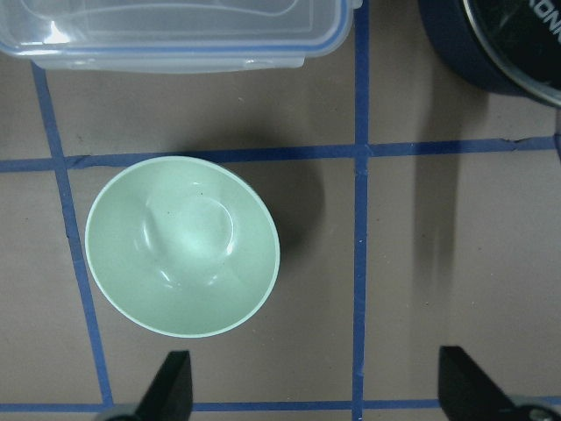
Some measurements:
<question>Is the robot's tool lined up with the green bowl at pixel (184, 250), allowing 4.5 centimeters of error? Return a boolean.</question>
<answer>False</answer>
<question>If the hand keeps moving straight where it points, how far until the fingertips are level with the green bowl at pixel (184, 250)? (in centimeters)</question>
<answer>17.0 centimeters.</answer>
